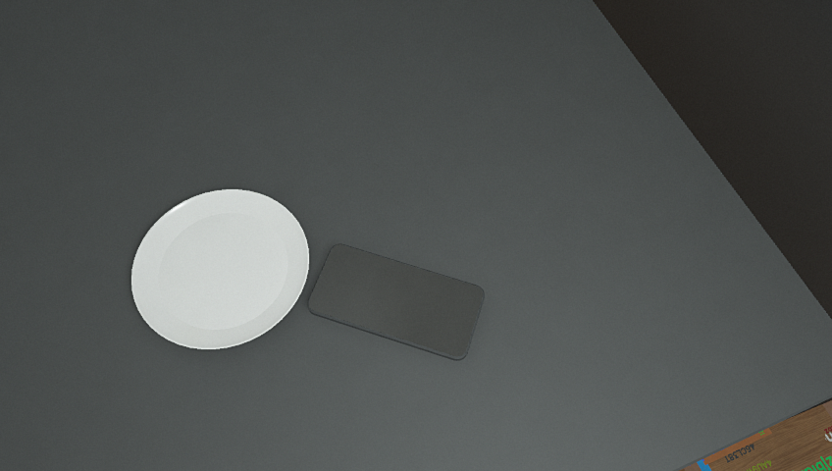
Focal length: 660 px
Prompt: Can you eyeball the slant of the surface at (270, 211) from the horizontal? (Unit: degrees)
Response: 24

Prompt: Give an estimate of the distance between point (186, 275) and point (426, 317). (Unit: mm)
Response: 229

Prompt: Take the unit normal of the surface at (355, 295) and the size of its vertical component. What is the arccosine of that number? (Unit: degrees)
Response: 0

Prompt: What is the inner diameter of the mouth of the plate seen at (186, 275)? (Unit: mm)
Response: 161

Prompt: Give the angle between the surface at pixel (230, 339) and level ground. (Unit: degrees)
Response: 26

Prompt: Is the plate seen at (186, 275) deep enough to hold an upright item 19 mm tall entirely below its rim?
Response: No

